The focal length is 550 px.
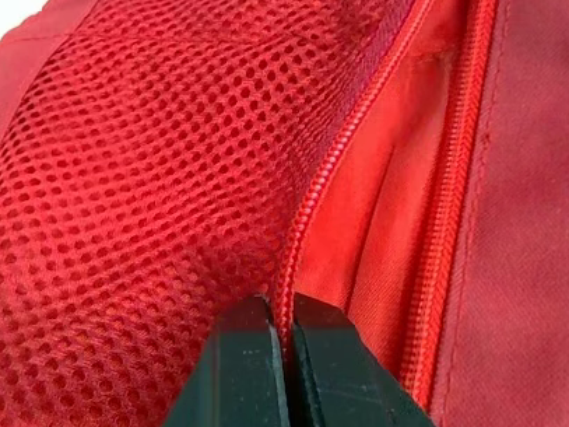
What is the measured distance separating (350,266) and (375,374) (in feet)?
0.12

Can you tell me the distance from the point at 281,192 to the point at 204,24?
0.212ft

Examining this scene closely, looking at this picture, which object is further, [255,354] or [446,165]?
[446,165]

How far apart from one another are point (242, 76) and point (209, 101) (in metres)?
0.01

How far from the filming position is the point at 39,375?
93mm

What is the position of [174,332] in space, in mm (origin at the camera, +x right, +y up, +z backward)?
(-20, -21, -96)

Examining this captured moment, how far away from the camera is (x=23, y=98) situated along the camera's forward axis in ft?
0.45

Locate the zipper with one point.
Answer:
(375, 63)

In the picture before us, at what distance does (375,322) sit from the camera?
100 mm

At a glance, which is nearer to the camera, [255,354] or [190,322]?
[255,354]

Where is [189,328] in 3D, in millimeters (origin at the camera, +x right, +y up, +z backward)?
(-17, -21, -98)

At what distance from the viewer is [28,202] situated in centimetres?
11.7

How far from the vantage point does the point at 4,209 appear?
0.12m

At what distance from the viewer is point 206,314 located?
99 mm

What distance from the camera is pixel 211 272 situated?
10.5 cm

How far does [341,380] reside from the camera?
66mm

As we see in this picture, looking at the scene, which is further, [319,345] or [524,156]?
[524,156]
